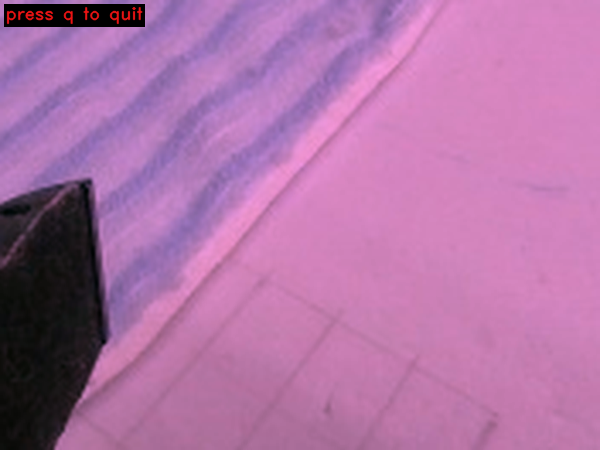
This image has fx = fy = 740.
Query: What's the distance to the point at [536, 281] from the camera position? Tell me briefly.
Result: 17.3 cm or so.
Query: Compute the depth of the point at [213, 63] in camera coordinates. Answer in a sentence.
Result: It's 21.7 cm away.
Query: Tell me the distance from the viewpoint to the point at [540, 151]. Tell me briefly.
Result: Looks like 19.9 cm.
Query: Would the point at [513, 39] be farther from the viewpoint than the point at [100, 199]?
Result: Yep.
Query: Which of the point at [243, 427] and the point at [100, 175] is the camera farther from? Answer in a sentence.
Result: The point at [100, 175] sits farther back.
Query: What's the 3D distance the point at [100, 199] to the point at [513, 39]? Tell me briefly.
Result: Roughly 13.4 cm.
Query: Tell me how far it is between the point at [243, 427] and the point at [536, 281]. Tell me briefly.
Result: Roughly 7.6 cm in a straight line.
